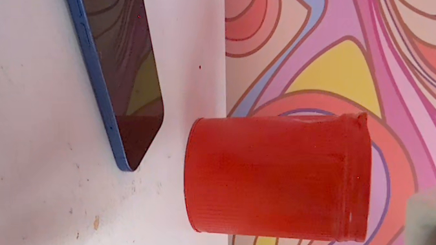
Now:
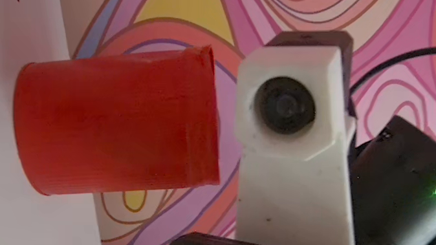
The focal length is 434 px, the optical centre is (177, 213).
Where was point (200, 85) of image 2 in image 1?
[356, 145]
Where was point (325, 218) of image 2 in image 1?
moved
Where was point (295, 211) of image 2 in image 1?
moved
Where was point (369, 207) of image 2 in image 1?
out of view
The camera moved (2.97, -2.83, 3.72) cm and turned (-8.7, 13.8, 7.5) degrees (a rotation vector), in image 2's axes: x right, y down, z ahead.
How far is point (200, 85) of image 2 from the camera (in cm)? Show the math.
In image 1: (356, 145)
Lens distortion: small, but non-square pixels can throw off triangulation
Depth ≈ 31.5 cm
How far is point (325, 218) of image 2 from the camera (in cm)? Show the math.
In image 1: it moved, so can't triangulate
Depth ≈ 18.3 cm
